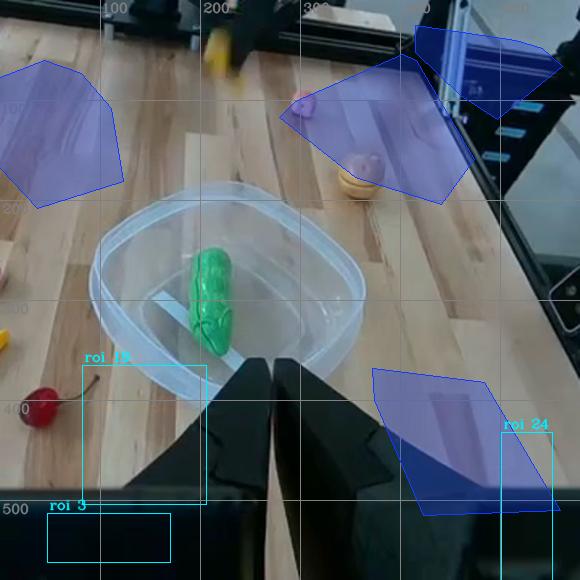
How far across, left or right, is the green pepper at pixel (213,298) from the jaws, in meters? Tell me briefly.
0.024 metres to the left.
